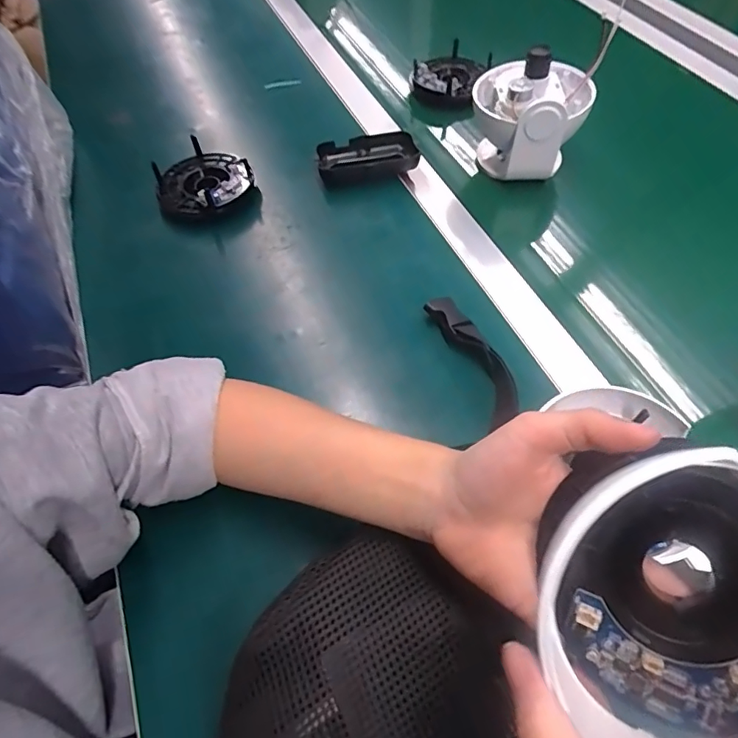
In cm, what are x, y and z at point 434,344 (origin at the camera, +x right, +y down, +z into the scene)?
(5.7, -2.1, 42.9)

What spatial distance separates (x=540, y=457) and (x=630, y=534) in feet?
0.149

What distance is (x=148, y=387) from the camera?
301 millimetres

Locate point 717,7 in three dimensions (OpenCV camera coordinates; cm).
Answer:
(90.6, -93.9, 127.9)

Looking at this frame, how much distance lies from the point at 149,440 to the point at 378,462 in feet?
0.446

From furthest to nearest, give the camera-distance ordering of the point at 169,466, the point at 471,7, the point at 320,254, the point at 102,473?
the point at 471,7
the point at 320,254
the point at 169,466
the point at 102,473

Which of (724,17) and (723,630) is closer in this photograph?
(723,630)

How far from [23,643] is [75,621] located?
0.074 feet

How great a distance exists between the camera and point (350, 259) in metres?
0.472

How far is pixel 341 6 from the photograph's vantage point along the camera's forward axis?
3.134 feet

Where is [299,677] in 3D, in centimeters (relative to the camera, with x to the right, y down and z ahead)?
(-3.6, 16.1, 25.7)

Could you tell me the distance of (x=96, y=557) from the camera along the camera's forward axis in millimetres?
292

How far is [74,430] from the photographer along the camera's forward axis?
252 mm

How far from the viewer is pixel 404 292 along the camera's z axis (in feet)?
1.482

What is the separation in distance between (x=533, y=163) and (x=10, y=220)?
1.561 feet

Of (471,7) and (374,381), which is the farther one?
(471,7)

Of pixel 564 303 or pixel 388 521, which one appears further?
pixel 564 303

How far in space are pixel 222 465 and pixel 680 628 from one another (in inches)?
9.64

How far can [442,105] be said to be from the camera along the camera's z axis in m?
0.631

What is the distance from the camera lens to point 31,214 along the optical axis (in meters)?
0.408

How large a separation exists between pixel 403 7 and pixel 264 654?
1.324 metres

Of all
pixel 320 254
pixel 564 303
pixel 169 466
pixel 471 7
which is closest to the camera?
pixel 169 466

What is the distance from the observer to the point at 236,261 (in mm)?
486
